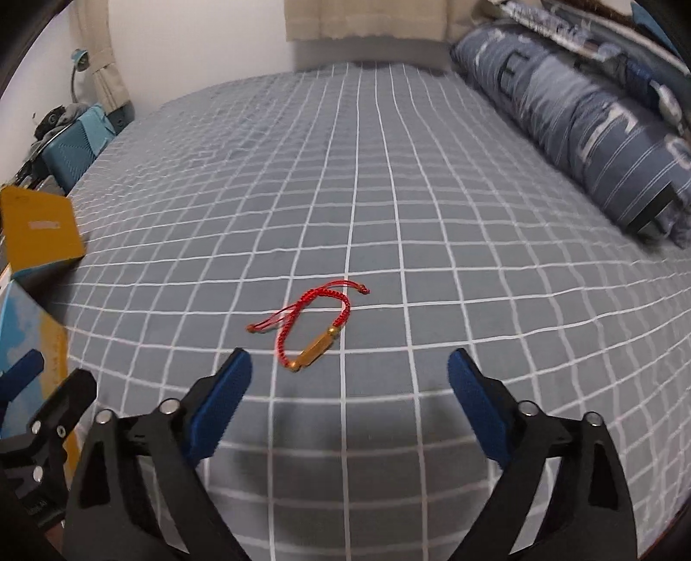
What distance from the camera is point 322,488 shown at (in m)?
0.132

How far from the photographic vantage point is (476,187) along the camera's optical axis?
1.089 ft

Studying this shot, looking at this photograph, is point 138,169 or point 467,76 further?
point 467,76

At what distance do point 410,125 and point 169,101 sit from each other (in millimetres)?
1065

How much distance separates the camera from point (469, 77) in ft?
2.144

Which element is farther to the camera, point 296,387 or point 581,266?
point 581,266

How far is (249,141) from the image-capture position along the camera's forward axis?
0.473 metres

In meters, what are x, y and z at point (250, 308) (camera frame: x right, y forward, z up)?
(-0.088, 0.217, -0.024)

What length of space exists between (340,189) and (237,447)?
12.16 inches

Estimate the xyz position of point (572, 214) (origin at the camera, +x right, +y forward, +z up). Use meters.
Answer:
(0.337, 0.294, 0.102)

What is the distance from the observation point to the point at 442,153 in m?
0.407

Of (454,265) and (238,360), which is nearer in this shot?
(238,360)

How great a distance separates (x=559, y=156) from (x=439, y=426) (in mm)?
555

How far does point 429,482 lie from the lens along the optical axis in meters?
0.131

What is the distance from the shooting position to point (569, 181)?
375 mm

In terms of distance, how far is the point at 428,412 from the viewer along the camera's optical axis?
0.525 ft

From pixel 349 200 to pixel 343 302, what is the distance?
155 millimetres
